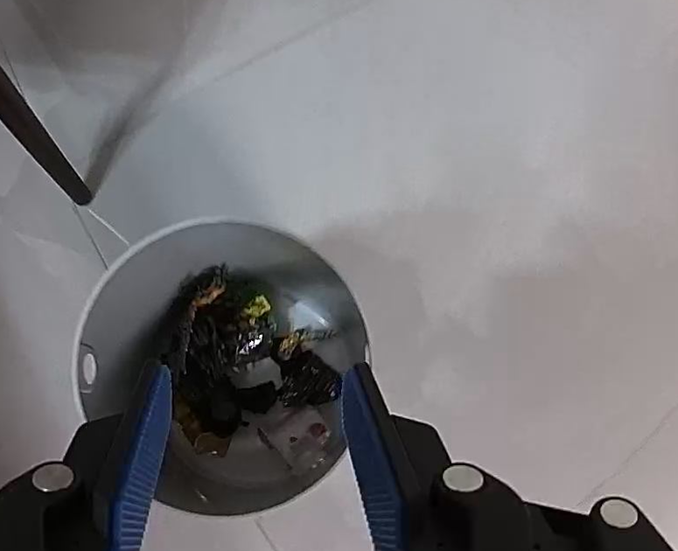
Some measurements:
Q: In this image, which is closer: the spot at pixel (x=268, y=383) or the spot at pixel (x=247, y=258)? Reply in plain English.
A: The spot at pixel (x=247, y=258), by the look of it.
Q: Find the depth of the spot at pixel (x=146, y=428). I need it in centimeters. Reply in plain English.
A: The camera is 9.9 cm from the spot at pixel (x=146, y=428).
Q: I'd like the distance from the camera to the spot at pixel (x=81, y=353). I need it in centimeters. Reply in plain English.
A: Estimated at 36.2 cm.
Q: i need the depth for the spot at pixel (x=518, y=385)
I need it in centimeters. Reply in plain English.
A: 65.3 cm, roughly.
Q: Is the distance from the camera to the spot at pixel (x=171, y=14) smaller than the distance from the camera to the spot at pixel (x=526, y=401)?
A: No
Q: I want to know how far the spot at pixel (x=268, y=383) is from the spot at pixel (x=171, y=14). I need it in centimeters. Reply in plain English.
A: Looks like 60.9 cm.
